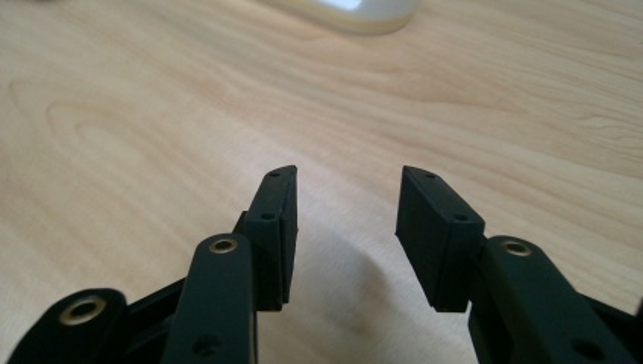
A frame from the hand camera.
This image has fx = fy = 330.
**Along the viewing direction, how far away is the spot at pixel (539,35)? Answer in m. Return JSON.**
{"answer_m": 0.211}

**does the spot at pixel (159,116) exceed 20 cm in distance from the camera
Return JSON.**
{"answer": false}

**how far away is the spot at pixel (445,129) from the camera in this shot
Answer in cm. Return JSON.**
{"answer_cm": 16.0}

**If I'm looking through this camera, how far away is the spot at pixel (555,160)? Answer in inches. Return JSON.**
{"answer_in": 6.0}

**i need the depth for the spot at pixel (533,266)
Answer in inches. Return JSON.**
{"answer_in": 2.5}

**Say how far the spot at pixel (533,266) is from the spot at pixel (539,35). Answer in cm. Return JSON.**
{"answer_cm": 21.0}

